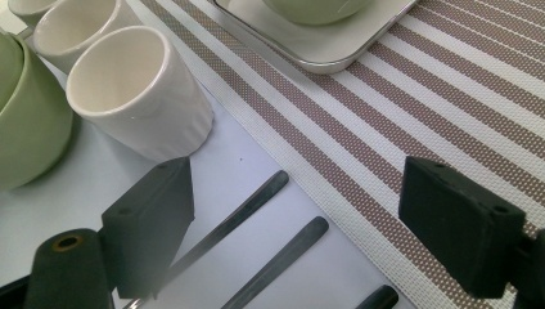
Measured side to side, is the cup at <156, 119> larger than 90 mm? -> No.
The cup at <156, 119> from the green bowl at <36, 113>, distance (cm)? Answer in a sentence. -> From the cup at <156, 119> to the green bowl at <36, 113> it is 9.4 cm.
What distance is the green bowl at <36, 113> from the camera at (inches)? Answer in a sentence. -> The camera sees the green bowl at <36, 113> at a depth of 7.1 in.
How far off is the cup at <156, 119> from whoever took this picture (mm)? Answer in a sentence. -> In camera coordinates, the cup at <156, 119> has a depth of 152 mm.
